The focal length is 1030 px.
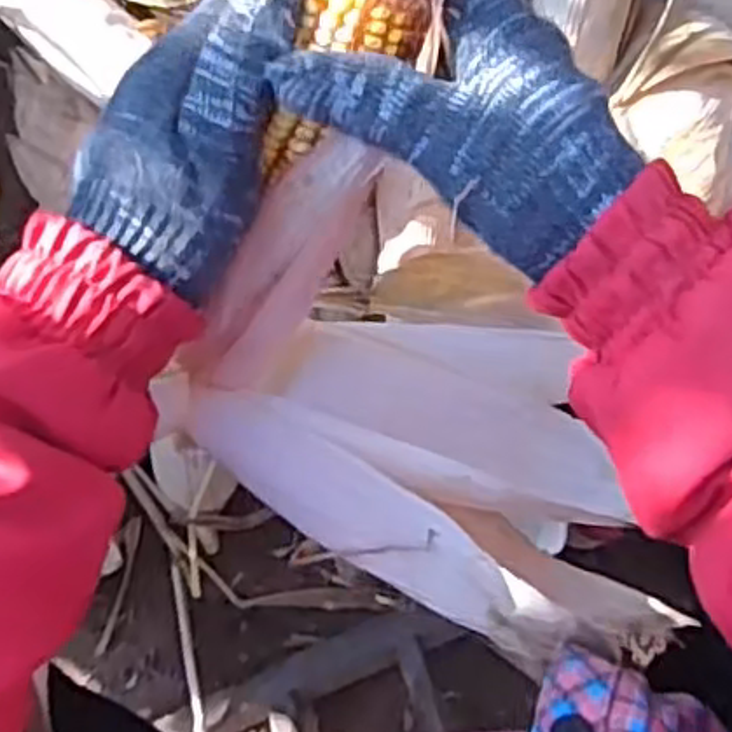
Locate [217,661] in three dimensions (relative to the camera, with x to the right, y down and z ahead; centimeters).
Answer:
(-10.5, 20.7, 80.9)

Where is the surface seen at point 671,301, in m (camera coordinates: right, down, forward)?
(0.094, -0.020, 0.312)

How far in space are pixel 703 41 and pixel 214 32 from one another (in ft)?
1.353

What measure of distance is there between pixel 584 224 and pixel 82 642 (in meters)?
0.617

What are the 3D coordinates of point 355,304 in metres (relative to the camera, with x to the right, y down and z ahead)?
(-0.005, -0.039, 0.618)

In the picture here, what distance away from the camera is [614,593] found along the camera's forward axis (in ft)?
1.447

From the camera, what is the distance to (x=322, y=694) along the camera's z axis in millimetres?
807

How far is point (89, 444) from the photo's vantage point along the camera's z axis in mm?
329

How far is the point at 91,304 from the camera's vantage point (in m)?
0.324

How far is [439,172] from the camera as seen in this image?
318mm

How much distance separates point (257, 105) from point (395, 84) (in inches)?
1.78

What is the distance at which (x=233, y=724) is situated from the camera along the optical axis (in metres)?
0.809

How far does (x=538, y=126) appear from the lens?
311 mm

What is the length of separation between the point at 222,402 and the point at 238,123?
0.128 m

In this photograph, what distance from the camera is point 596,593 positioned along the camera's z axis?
440mm

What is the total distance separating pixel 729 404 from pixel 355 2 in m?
0.167

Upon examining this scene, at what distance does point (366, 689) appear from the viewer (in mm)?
808

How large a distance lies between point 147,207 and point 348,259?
39.7cm
